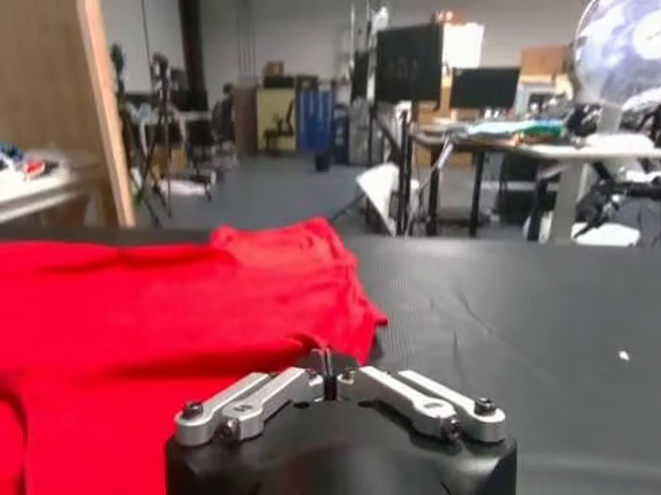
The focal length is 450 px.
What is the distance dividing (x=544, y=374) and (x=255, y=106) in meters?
7.328

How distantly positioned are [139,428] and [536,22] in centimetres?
723.3

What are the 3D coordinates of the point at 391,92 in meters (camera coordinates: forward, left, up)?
(2.072, -0.275, 0.715)

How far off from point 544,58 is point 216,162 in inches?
179.06

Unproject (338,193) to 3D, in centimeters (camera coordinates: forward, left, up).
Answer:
(452.3, -7.4, 55.0)

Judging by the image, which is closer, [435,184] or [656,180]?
[656,180]

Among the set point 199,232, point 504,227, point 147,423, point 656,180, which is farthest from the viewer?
point 504,227

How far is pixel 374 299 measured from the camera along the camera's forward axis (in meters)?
0.377

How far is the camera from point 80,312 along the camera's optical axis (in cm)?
33.1

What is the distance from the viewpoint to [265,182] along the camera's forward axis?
5075mm

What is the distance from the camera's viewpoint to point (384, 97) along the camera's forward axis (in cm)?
210.5

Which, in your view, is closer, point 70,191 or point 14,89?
point 70,191

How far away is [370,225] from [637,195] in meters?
2.243

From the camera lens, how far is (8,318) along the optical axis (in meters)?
0.318

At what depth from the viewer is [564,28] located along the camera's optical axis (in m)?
6.095

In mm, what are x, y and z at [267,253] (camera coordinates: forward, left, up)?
(460, 66, -6)

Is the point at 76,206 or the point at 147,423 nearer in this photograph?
the point at 147,423

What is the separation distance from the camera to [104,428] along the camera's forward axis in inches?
8.55

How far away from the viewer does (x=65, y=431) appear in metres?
0.213

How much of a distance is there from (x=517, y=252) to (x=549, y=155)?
0.948m

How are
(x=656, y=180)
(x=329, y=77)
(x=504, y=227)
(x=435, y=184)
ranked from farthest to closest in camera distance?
(x=329, y=77)
(x=504, y=227)
(x=435, y=184)
(x=656, y=180)

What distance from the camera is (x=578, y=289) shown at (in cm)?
39.7

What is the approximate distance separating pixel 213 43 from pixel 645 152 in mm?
6671
